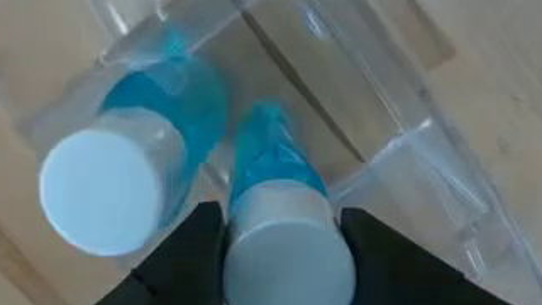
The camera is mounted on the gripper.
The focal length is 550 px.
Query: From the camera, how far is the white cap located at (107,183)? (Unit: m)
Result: Looks like 0.090 m.
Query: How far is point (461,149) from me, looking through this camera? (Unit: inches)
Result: Estimated at 7.1 in.
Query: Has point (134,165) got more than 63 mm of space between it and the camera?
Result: Yes
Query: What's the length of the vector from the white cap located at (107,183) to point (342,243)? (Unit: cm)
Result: I'd say 4.0 cm.
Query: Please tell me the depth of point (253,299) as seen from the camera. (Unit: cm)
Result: Close to 8.7 cm.
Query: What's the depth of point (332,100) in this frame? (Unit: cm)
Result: Looks like 18.2 cm.
